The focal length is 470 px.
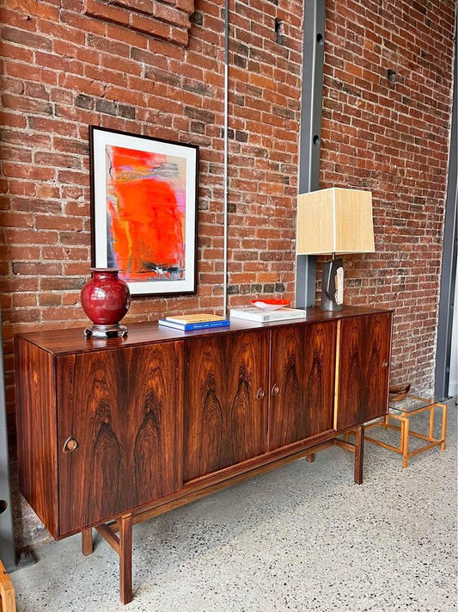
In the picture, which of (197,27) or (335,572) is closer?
(335,572)

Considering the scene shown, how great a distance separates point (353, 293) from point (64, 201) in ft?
8.33

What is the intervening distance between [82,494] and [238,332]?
3.22 ft

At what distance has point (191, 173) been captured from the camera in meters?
2.75

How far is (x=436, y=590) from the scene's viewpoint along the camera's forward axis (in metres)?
2.13

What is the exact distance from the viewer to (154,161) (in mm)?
2582

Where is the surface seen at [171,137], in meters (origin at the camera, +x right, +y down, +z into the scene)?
(-0.33, -0.95, 2.67)

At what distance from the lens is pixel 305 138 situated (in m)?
3.37

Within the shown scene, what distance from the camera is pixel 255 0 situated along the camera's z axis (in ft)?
9.89

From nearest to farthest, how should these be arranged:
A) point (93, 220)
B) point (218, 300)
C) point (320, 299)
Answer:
point (93, 220) → point (218, 300) → point (320, 299)

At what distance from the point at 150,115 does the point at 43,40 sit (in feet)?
2.00

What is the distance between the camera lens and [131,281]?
2568 millimetres

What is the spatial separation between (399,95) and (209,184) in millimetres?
2395

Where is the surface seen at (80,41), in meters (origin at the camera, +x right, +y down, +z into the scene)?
(-0.72, -1.27, 2.27)

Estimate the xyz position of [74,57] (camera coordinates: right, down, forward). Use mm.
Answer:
(-743, -1192, 2258)

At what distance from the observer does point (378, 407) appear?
3193 mm

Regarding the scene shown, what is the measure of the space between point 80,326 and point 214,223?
3.44 ft

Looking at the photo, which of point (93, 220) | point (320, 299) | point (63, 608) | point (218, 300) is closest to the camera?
point (63, 608)

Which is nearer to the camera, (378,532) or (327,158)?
(378,532)

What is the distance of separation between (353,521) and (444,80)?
4.26m

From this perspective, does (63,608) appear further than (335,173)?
No

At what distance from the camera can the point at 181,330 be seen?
226 centimetres

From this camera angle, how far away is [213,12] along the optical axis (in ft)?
9.14
